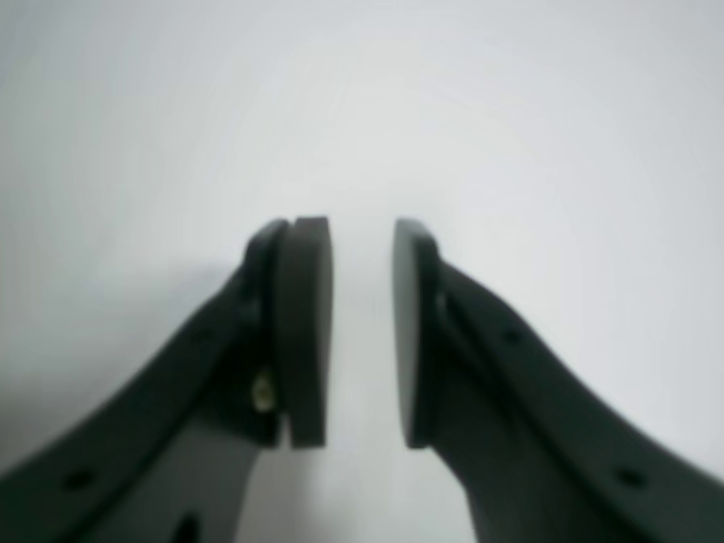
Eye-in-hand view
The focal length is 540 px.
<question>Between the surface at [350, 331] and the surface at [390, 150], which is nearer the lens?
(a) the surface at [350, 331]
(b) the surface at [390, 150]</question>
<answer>(a) the surface at [350, 331]</answer>
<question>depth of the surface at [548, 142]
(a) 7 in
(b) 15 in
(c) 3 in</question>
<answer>(a) 7 in</answer>
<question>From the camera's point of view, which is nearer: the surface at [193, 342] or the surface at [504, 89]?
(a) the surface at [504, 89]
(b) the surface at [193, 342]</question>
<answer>(b) the surface at [193, 342]</answer>
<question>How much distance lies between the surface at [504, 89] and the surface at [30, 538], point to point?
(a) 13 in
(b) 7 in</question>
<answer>(b) 7 in</answer>
